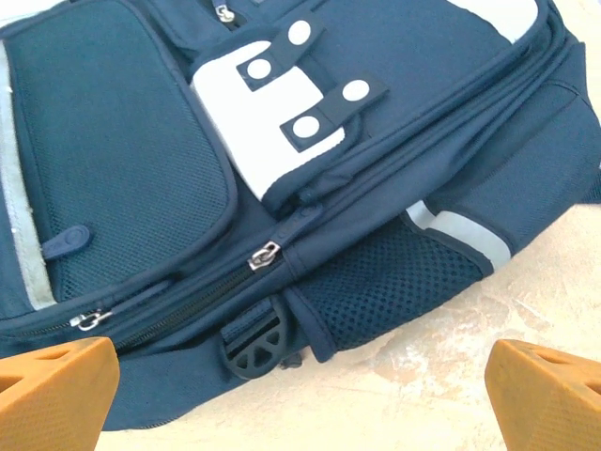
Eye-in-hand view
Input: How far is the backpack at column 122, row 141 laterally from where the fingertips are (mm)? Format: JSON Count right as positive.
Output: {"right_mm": -103}
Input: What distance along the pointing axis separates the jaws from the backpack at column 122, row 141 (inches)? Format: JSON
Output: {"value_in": 5.4}
